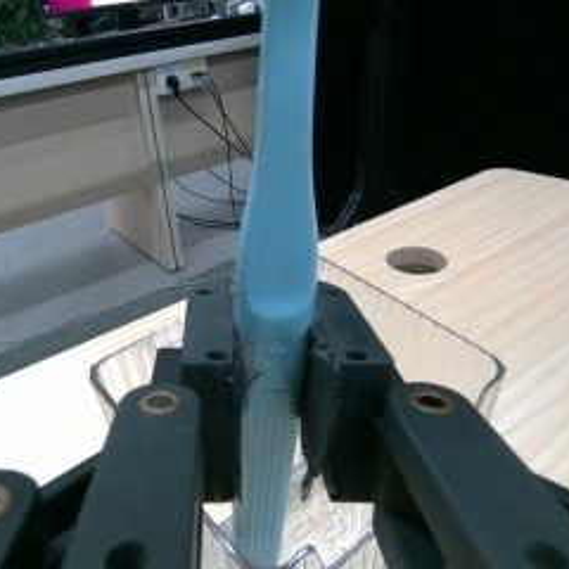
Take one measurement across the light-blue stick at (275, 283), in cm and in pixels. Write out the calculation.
True size ≈ 1.3 cm
Opposite edges: (235, 283), (314, 283)
Apparent size = 314 - 235 = 79 px
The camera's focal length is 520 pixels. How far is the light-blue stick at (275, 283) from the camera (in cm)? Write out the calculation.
Depth = focal length × true size / apparent size = 520 × 1.3 / 79 = 8.6 cm
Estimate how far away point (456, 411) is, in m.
0.068
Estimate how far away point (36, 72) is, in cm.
117.9
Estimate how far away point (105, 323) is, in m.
1.652
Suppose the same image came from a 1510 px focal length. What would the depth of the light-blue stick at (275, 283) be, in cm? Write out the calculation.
Depth = focal length × true size / apparent size = 1510 × 1.3 / 79 = 24.8 cm
